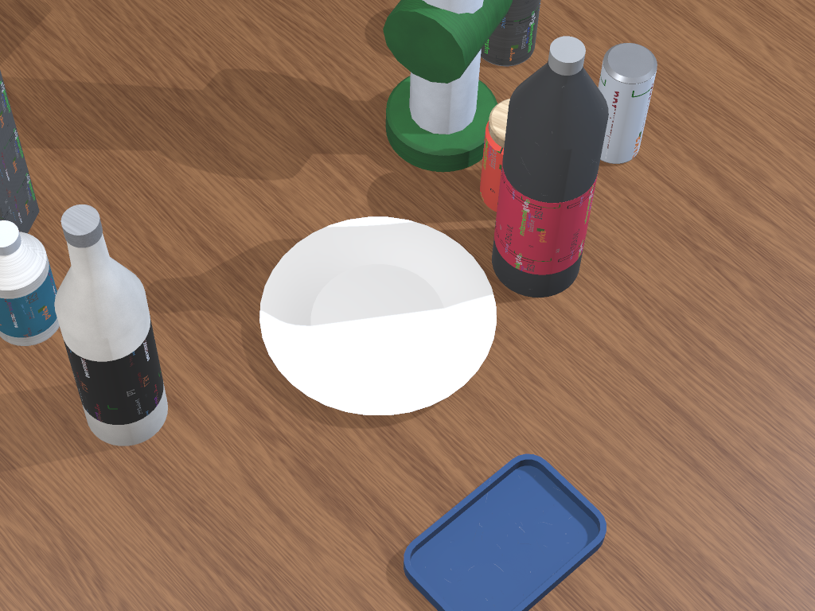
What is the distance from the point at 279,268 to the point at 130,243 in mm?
157

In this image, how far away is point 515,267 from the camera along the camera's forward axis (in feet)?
5.221

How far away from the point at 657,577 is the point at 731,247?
14.67 inches

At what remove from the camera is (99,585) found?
144.6 cm

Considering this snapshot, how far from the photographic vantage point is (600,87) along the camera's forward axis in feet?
5.381

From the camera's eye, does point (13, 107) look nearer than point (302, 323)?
No

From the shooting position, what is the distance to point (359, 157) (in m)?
1.712

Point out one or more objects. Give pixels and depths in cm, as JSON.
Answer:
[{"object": "plate", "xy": [378, 316], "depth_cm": 160.1}, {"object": "bottle", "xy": [108, 336], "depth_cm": 136.7}]

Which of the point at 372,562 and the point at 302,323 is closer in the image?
the point at 372,562

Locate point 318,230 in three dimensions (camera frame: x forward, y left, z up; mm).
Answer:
(1639, 88, 75)

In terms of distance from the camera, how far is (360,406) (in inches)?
60.34

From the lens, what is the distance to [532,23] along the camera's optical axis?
5.703ft

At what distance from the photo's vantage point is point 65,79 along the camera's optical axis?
1.761 meters

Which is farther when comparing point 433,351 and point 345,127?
point 345,127

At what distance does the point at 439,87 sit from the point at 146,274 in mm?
343

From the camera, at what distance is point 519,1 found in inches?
66.80

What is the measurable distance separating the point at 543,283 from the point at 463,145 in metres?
0.178

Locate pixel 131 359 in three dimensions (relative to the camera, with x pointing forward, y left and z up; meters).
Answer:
(1.409, 0.235, -0.046)
